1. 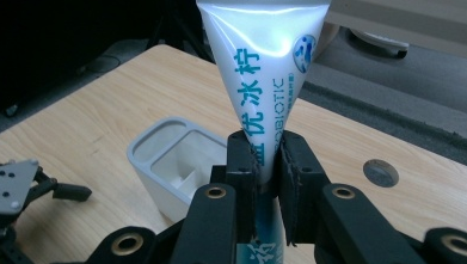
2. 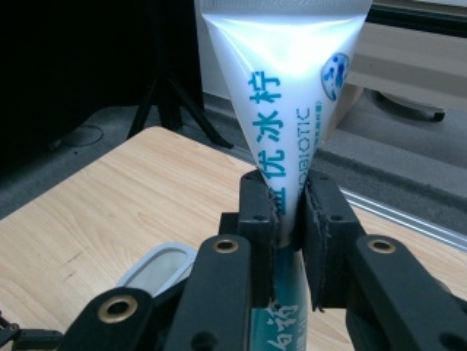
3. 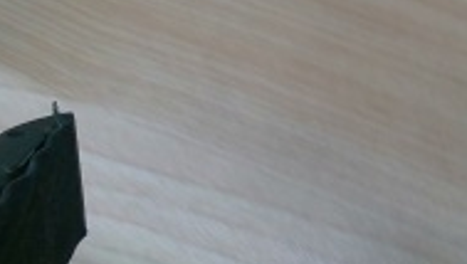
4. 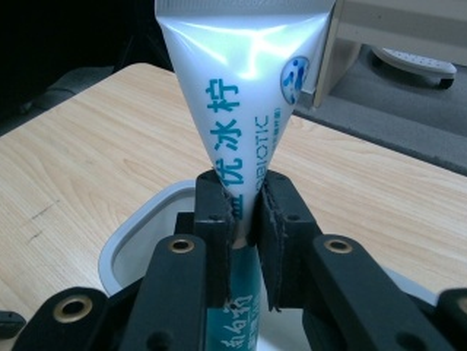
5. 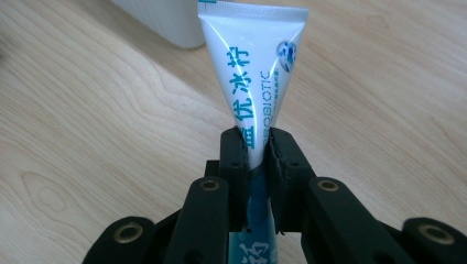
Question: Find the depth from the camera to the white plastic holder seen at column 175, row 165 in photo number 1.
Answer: 11.9 inches.

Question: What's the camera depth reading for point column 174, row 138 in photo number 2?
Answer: Approximately 24.5 inches.

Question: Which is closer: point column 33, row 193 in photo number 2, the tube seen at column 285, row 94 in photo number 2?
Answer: The tube seen at column 285, row 94 in photo number 2 is nearer the lens.

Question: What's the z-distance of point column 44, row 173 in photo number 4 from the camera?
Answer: I'd say 13.0 inches.

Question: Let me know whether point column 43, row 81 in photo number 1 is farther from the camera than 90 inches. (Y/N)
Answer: N

